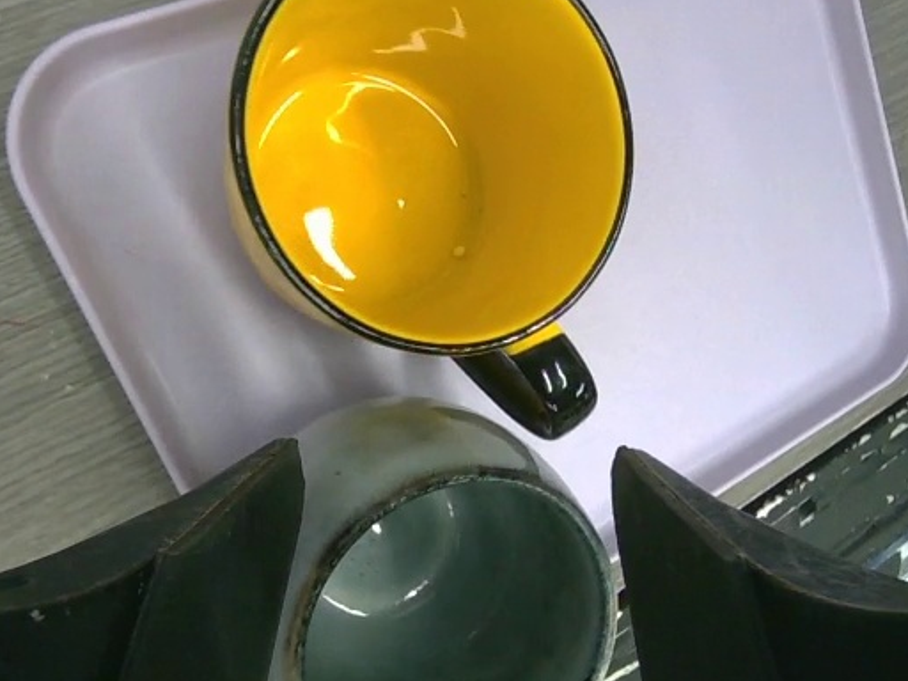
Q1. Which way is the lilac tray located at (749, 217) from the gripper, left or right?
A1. right

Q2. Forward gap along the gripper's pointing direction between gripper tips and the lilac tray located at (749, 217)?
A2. About 0.149 m along the axis.

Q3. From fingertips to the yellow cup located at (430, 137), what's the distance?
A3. About 0.118 m.

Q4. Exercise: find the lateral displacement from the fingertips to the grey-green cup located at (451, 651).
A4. 0.002 m left.

